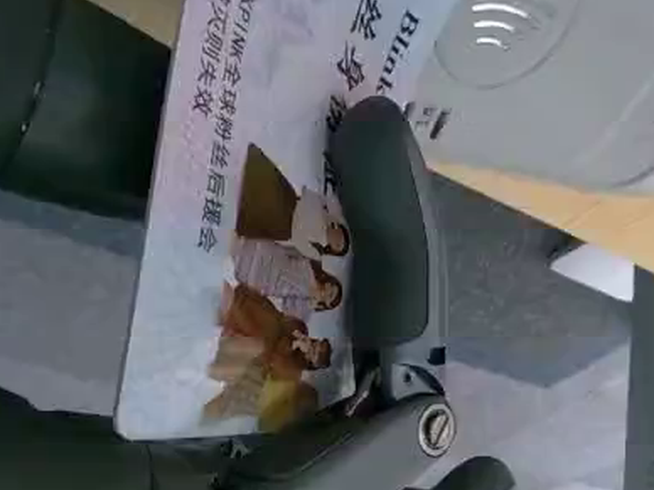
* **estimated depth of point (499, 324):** 1.52 m.
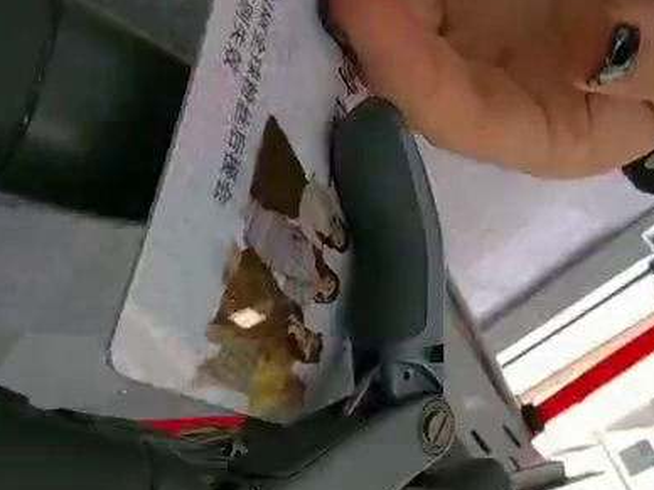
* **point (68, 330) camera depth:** 2.22 m.
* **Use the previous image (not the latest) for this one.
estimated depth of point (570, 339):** 1.56 m.
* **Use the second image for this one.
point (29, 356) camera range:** 2.26 m.
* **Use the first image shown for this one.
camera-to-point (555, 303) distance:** 1.46 m.
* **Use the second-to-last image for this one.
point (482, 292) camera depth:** 1.44 m.
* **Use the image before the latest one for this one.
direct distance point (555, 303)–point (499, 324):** 0.13 m.
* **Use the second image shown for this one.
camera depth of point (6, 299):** 1.97 m.
